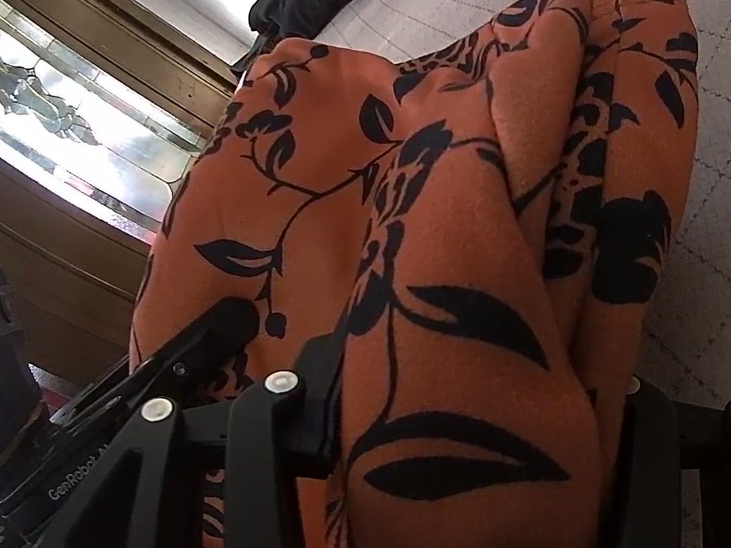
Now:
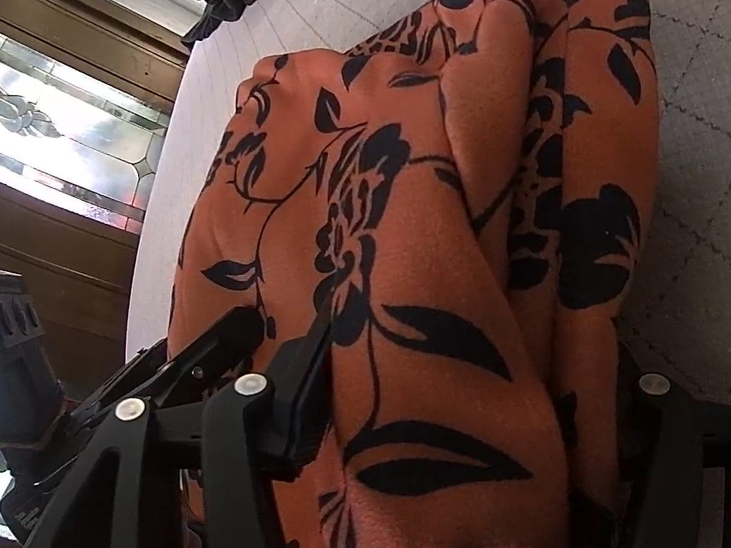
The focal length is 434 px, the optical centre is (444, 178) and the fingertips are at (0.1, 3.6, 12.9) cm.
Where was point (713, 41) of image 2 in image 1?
out of view
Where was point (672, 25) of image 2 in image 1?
[726, 104]
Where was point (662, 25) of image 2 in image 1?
[717, 104]
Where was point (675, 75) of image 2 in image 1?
[727, 149]
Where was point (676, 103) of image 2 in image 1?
[728, 174]
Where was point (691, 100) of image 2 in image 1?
out of view
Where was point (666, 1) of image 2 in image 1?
[721, 82]
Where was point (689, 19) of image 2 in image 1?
out of view
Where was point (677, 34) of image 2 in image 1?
[730, 113]
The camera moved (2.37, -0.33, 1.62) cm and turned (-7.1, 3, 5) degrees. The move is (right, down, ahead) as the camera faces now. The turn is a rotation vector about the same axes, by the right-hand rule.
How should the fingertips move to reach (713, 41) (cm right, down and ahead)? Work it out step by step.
Same point in image 1: out of view, so can't triangulate
Depth by eye ~ 13.7 cm
Right of the camera ~ 10.3 cm
Down from the camera ~ -5.2 cm
From the fingertips = (right, down, depth) - fingertips = (10.3, -5.2, 13.7) - (0.1, 3.6, 12.9) = (10.2, -8.8, 0.8) cm
If I closed now, would that point be between the fingertips? no
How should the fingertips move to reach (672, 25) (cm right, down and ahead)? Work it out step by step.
Same point in image 1: (726, 104)
Lens distortion: too large to triangulate
Depth by eye ~ 15.1 cm
Right of the camera ~ 9.3 cm
Down from the camera ~ -6.3 cm
From the fingertips = (right, down, depth) - fingertips = (9.3, -6.3, 15.1) - (0.1, 3.6, 12.9) = (9.2, -9.9, 2.2) cm
If I closed now, would that point be between the fingertips? no
